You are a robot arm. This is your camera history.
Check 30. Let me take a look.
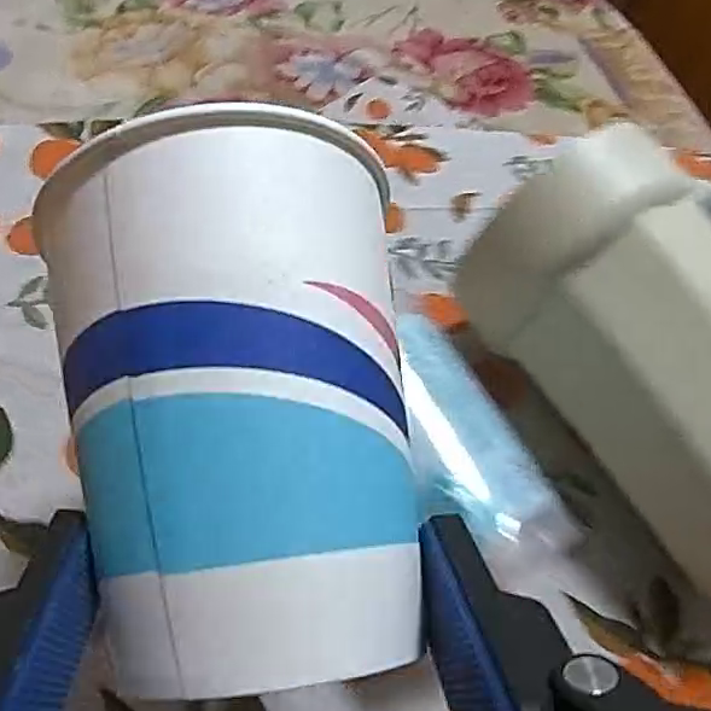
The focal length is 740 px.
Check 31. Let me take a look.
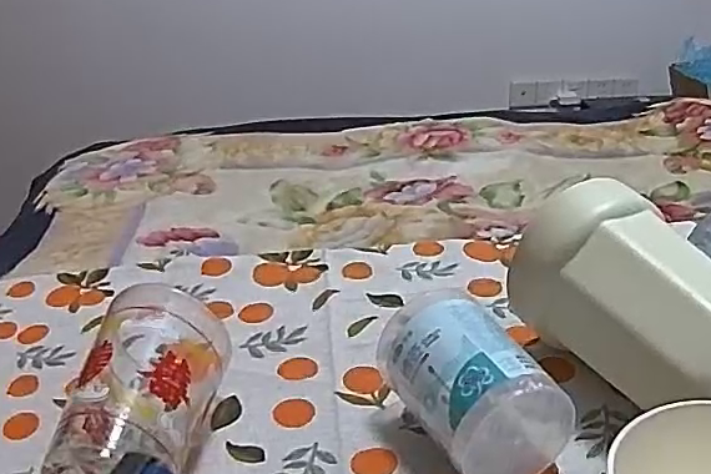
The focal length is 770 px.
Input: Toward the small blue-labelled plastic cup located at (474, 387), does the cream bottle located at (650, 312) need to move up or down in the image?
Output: Down.
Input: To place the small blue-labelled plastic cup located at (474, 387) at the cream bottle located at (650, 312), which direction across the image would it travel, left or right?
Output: Right.
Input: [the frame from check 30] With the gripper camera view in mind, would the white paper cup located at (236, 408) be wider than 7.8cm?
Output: No.
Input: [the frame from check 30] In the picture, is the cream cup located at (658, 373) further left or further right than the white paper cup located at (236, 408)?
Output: Right.
